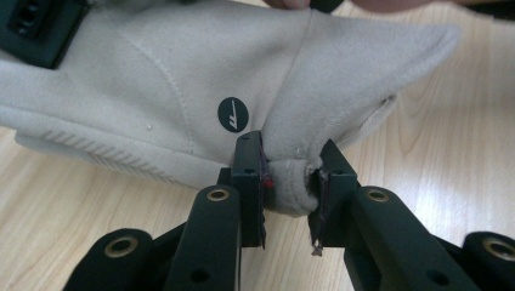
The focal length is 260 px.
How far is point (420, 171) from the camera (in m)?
0.17
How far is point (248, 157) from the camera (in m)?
0.09
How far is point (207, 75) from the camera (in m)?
0.11
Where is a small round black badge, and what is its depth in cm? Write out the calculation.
Location: (233, 113)
Endpoints: (233, 97), (233, 131)
Size in the image = 131 - 97 = 34 px
True size: about 1.5 cm
Depth = focal length * true size / size in the image = 260 * 1.5 / 34 = 11.5 cm
